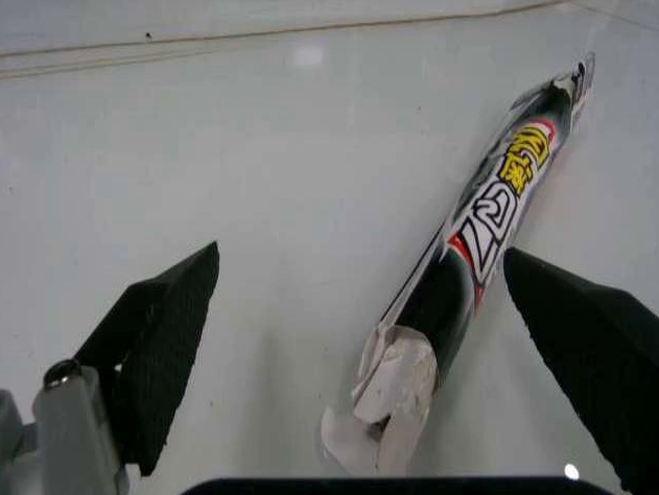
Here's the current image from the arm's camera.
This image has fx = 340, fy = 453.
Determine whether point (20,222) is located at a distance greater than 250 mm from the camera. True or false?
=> False.
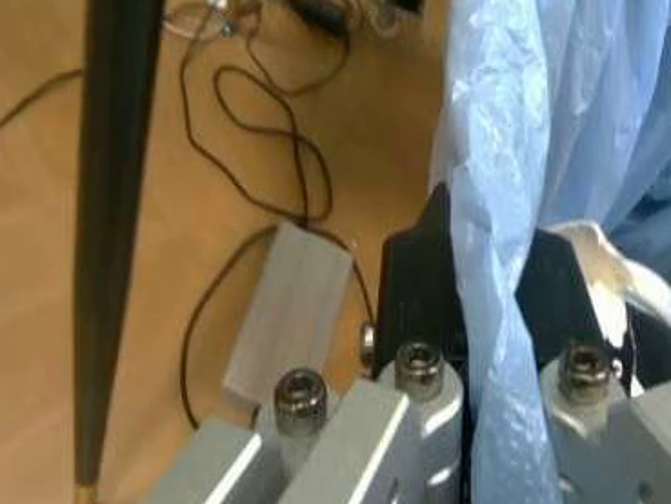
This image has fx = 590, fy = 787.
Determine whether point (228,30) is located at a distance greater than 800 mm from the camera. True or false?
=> True.
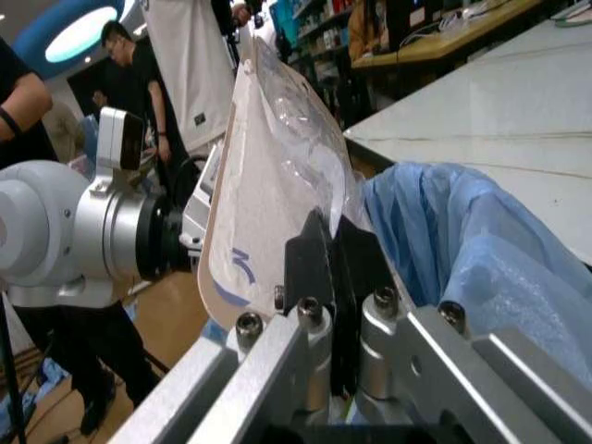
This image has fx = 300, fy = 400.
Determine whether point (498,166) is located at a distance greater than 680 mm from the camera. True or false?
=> False.
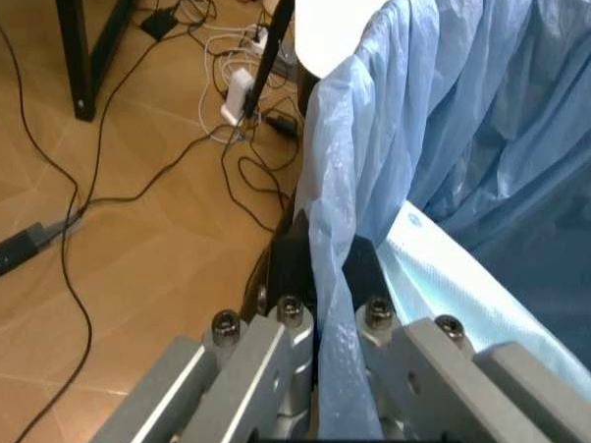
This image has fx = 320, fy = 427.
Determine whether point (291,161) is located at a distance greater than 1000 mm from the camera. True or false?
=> True.
